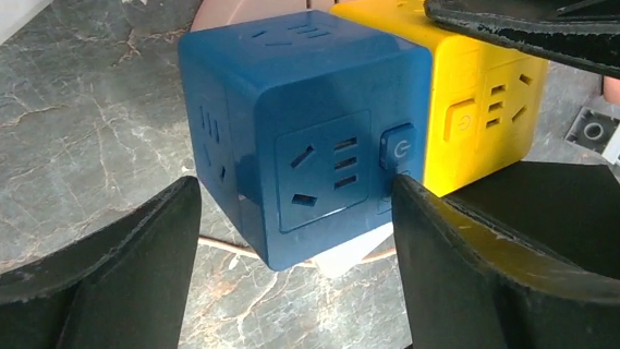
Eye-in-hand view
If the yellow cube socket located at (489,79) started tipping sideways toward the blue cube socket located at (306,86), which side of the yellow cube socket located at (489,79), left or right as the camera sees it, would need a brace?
left
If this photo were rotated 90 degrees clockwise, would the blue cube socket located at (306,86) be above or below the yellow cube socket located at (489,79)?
above
